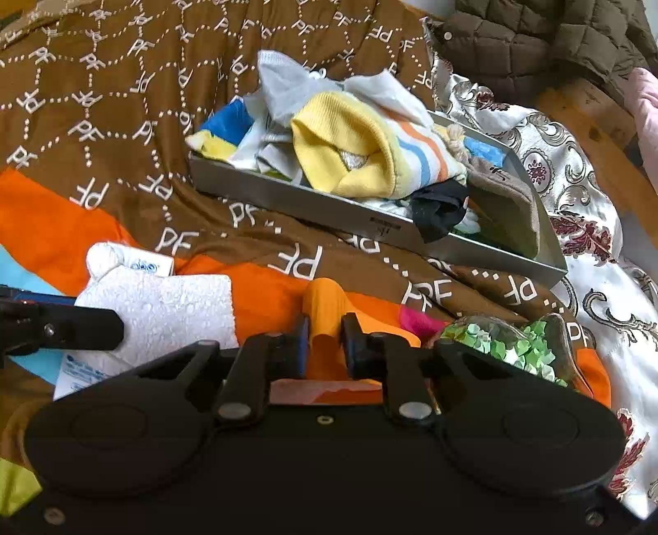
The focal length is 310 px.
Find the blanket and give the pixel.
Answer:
[103,124]

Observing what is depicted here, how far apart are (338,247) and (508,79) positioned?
654mm

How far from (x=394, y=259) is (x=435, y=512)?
0.217 metres

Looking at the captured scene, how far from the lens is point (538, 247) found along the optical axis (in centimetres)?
25.5

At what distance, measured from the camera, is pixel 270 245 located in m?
0.229

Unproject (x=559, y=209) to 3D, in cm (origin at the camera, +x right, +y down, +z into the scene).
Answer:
(37.2, -8.4, 40.0)

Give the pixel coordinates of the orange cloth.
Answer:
[327,313]

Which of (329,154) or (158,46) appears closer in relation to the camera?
(329,154)

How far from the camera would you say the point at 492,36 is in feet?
1.726

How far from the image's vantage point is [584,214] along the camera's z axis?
0.358 metres

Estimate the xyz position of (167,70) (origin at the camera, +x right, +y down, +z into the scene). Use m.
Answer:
(-0.217, -0.245, 0.293)

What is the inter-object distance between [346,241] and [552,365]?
0.196 meters

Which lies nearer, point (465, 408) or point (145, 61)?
point (465, 408)

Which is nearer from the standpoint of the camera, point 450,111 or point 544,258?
point 544,258

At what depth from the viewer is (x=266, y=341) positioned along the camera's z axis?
93mm

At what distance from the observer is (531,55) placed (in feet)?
1.583

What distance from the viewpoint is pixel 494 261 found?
250 mm

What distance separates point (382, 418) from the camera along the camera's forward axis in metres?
0.057

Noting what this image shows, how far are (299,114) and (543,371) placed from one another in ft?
0.836
